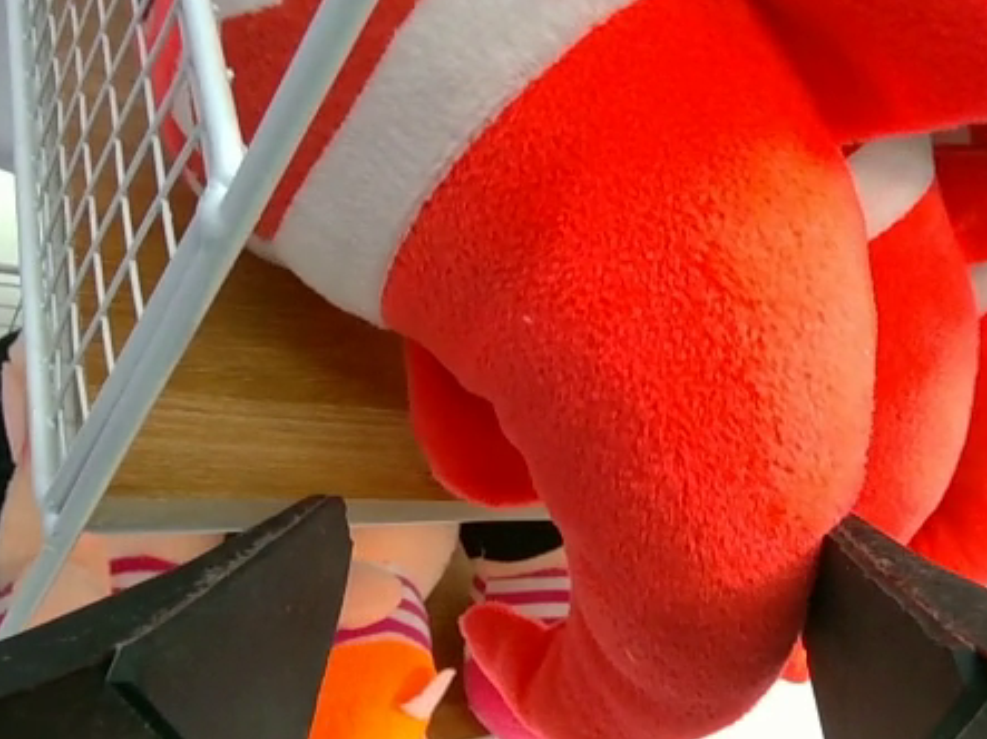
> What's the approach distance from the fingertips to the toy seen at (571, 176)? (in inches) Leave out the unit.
0.4
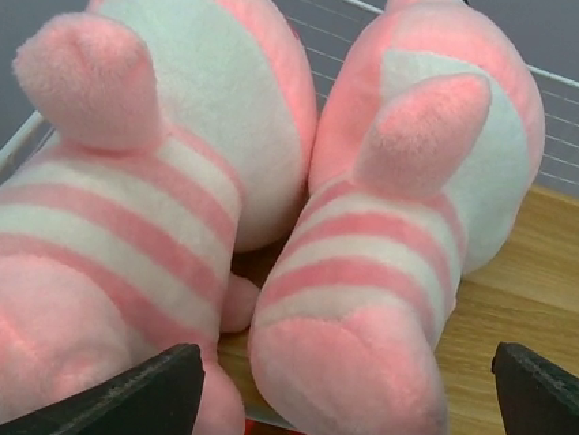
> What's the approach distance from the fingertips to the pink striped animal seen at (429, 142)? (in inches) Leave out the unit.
1.9
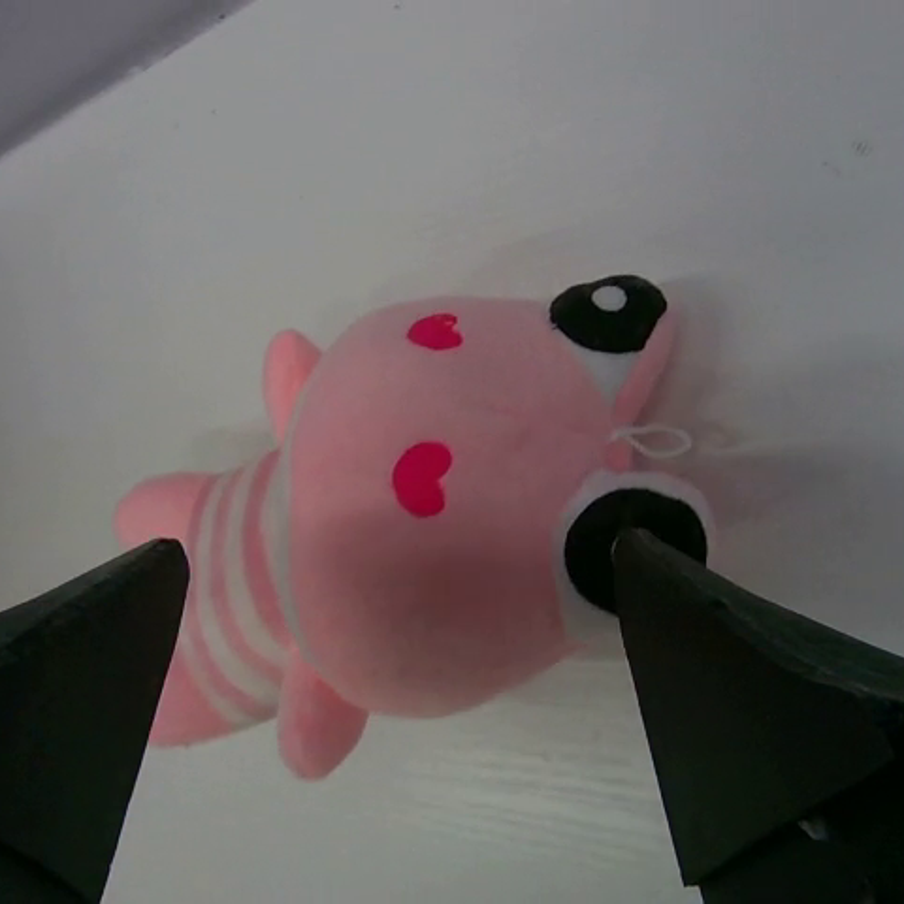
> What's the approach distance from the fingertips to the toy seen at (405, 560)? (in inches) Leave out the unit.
0.3
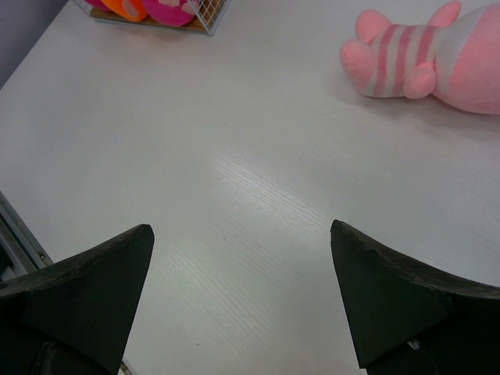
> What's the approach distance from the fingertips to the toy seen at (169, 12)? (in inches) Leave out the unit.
15.9
